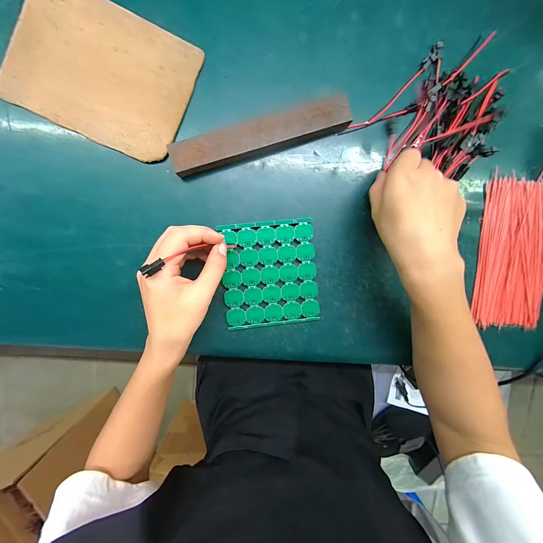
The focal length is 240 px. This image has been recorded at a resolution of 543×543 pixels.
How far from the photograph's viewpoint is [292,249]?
0.272 metres

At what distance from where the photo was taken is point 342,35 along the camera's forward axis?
0.851 ft

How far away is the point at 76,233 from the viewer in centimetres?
26.1

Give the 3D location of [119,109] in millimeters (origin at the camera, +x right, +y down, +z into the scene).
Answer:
(-159, -170, 248)

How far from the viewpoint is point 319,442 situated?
271mm

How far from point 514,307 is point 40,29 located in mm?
613

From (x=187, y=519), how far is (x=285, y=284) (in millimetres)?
217

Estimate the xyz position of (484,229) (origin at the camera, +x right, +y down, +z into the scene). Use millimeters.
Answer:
(267, -53, 297)

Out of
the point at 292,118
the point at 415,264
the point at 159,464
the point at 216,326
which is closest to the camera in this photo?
the point at 415,264

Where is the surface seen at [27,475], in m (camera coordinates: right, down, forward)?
(-0.665, 0.556, 0.647)

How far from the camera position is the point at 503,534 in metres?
0.183

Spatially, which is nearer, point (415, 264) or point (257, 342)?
point (415, 264)

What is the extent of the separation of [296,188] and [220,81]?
139 millimetres

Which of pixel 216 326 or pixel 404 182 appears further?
pixel 216 326

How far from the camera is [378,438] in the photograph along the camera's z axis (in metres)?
0.680

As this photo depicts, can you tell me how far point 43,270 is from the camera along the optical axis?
263 mm

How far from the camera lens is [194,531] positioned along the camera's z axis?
181 millimetres

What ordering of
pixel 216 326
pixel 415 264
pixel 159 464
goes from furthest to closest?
pixel 159 464 → pixel 216 326 → pixel 415 264

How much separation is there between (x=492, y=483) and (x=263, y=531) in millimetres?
197

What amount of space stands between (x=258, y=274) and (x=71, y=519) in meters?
0.266

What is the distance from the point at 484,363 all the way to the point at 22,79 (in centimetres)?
54.6

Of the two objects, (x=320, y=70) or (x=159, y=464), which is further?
(x=159, y=464)

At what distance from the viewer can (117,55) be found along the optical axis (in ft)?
0.798
